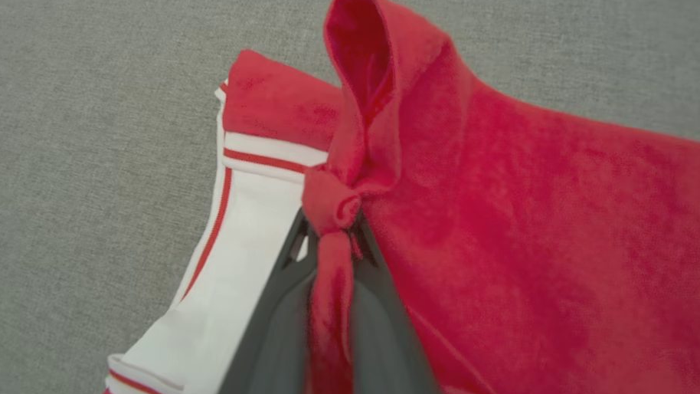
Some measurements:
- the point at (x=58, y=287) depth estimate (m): 0.18
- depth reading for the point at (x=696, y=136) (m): 0.16
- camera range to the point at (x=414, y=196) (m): 0.14
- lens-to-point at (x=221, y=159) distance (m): 0.17
